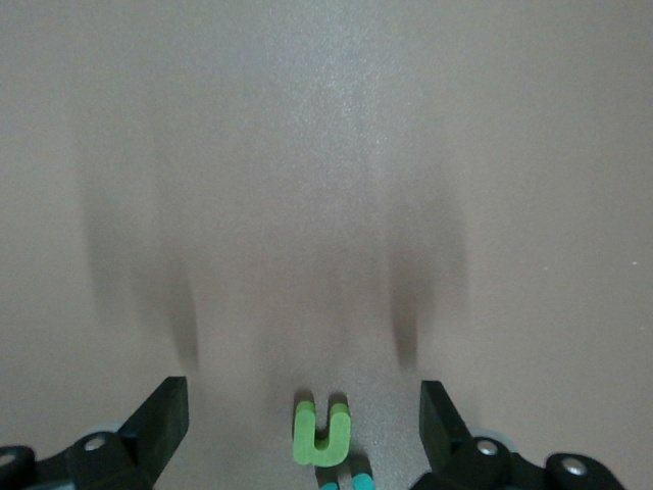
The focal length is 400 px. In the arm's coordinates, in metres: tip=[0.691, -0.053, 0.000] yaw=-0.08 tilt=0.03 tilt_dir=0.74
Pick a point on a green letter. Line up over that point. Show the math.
Green letter: at (322, 453)
Where the gripper would land: (305, 394)
Error right in the picture ~ 0.007 m
Error up in the picture ~ -0.023 m
Picture right, in the arm's axes = (cos(yaw), sin(yaw)) = (cos(-0.08), sin(-0.08)) = (0.997, -0.080)
Picture up, in the arm's axes = (-sin(yaw), cos(yaw)) = (0.080, 0.997)
Move = error right * picture right + error up * picture up = 0.007 * (0.997, -0.080) + (-0.023) * (0.080, 0.997) = (0.005, -0.023) m
New position = tip + move = (0.691, -0.053) + (0.005, -0.023) = (0.696, -0.076) m
Distance to move = sqrt(0.005**2 + (-0.023)**2) = 0.024 m
Lined up already (within 0.02 m)? 0.024 >= 0.02, so no
